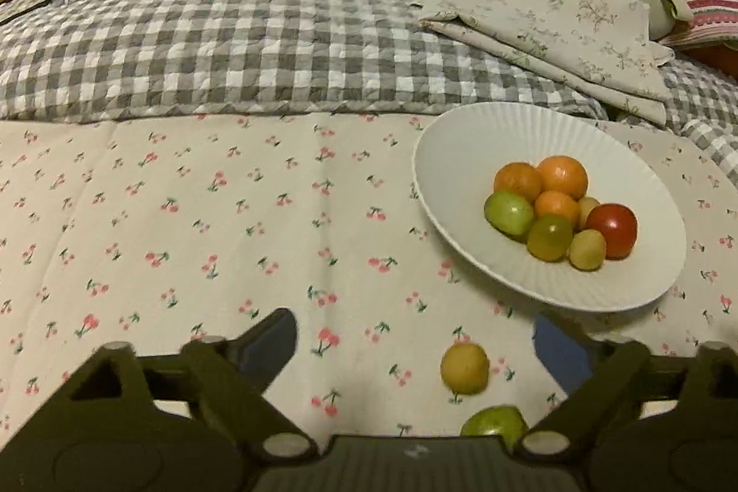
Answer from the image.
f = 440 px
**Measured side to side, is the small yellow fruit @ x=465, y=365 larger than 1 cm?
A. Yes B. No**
A

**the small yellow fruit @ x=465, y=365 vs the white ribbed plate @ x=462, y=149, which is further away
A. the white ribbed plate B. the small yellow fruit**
A

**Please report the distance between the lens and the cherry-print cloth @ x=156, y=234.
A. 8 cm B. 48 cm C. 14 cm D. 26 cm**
D

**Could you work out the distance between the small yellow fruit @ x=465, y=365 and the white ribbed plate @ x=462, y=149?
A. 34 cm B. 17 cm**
B

